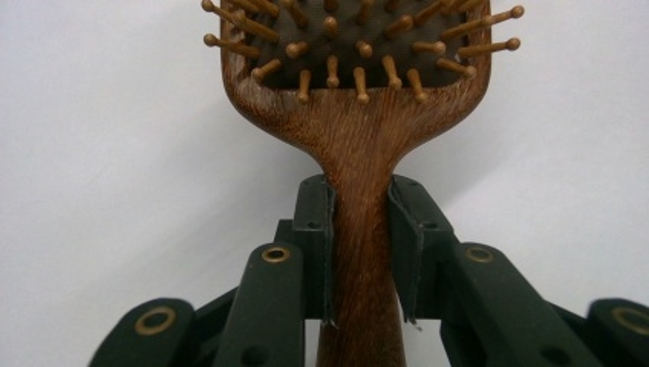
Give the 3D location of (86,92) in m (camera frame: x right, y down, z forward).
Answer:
(-0.140, -0.054, 0.193)

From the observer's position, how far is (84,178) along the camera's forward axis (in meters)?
0.167

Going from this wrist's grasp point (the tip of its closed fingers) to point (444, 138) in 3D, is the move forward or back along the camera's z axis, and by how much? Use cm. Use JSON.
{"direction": "forward", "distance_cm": 5.1}

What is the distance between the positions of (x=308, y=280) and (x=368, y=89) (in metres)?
0.051

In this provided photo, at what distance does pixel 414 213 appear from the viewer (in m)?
0.078

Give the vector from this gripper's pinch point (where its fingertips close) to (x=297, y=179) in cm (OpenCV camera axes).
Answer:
(-2.3, -0.9, 4.6)

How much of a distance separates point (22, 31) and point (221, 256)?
219mm

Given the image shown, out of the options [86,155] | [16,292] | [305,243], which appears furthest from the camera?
[86,155]

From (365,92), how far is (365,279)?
4.7cm

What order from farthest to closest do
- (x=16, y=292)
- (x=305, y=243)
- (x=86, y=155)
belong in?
(x=86, y=155), (x=16, y=292), (x=305, y=243)

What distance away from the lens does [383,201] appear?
0.293 feet

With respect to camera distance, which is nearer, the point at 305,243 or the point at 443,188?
the point at 305,243

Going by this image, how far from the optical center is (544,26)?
19.3 centimetres

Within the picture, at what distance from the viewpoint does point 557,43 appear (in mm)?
187

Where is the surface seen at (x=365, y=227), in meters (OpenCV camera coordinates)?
(0.010, 0.011, 0.088)

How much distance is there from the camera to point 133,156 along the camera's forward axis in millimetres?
171

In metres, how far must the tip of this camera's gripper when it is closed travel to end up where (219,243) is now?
0.069

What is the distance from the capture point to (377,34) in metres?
0.087

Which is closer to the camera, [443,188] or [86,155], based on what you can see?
[443,188]

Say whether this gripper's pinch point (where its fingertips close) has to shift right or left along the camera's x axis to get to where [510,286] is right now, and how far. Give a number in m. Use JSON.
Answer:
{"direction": "right", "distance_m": 0.024}

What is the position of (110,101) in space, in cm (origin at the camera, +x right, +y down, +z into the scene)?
(-12.3, -4.7, 18.9)

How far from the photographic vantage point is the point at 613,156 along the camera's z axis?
15.4cm

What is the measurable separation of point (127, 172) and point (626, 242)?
0.229 metres

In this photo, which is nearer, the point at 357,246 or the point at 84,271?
the point at 357,246

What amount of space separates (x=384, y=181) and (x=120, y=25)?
0.225 metres

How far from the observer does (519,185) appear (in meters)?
0.150

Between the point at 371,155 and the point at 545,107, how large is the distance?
13.1cm
